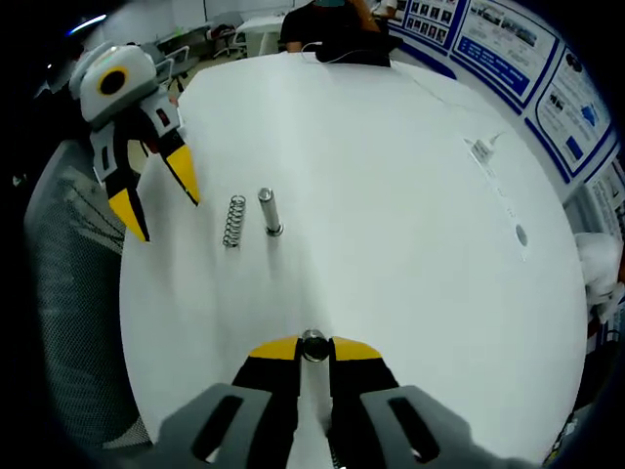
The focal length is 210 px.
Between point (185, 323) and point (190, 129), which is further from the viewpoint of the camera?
point (190, 129)

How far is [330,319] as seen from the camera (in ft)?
0.541

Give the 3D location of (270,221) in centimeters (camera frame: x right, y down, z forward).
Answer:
(-3.8, -1.7, 16.9)

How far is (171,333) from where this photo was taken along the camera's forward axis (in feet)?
0.479

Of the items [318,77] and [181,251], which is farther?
[318,77]

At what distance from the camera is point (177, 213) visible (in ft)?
0.639

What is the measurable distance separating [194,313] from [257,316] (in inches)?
2.40

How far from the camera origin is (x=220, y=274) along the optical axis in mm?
173

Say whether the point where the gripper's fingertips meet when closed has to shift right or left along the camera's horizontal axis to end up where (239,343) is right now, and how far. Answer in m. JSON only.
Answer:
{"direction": "left", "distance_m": 0.068}

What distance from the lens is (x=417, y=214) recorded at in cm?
21.2

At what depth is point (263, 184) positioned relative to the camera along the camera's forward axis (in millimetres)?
214

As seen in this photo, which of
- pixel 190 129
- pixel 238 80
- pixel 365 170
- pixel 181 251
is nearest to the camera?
pixel 181 251

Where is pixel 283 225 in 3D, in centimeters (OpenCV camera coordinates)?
(-3.1, -1.6, 19.6)

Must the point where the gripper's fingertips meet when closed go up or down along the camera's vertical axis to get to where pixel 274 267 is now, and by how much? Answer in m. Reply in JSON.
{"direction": "up", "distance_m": 0.040}

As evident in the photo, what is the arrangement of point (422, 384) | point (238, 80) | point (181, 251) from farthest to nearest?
point (238, 80) → point (181, 251) → point (422, 384)

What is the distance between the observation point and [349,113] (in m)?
0.281

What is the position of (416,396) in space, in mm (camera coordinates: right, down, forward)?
(33, 50, 47)

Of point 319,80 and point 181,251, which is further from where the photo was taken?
point 319,80

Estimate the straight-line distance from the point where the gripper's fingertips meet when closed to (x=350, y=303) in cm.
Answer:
5.3

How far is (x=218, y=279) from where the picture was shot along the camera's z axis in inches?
6.73

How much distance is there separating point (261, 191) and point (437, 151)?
28.4 centimetres

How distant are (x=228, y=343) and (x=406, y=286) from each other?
169 millimetres

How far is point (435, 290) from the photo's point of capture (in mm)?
178

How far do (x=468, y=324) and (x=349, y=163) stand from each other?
0.761 feet

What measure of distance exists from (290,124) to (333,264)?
209mm

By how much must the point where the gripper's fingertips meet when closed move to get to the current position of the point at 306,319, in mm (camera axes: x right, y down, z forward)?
(-12, 2, 38)

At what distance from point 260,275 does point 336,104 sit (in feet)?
0.977
